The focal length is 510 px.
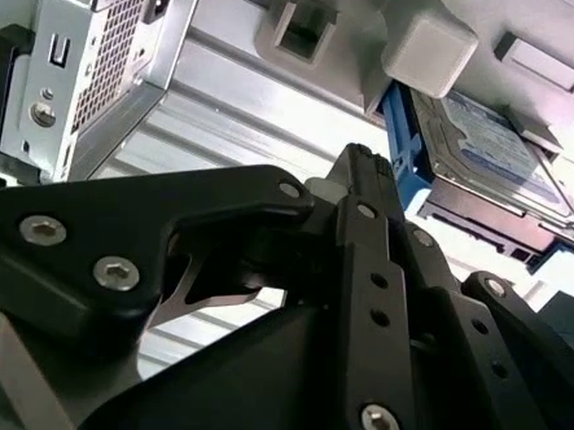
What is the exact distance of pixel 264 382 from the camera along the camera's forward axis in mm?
73

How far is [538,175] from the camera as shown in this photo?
0.859 feet

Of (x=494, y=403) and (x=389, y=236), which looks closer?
(x=494, y=403)

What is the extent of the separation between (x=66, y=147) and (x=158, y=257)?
0.462ft

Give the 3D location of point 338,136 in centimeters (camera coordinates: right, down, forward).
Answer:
(3.8, -5.7, 36.9)

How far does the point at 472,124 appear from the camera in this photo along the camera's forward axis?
0.282m

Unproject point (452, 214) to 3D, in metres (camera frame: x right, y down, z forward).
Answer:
(0.072, 0.000, 0.217)

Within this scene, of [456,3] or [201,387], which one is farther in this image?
[456,3]

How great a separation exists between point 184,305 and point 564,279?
0.621 feet

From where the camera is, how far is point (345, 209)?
4.62 inches

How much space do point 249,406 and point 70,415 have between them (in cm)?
2.3

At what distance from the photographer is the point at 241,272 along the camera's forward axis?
111 millimetres

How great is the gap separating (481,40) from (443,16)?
0.482ft

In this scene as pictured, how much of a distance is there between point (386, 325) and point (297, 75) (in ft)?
0.928

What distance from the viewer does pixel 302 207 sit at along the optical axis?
0.367ft

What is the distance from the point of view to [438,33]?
0.185 meters

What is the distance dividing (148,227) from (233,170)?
0.101 feet

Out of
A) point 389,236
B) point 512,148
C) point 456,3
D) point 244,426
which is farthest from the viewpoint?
point 456,3

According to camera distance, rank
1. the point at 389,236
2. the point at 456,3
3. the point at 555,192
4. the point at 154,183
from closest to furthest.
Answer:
the point at 154,183 < the point at 389,236 < the point at 555,192 < the point at 456,3

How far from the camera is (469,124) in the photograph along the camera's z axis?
279 mm

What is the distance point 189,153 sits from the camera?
389 millimetres

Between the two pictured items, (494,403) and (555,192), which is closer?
(494,403)

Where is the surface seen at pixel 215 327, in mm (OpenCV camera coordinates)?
(-66, 104, 484)
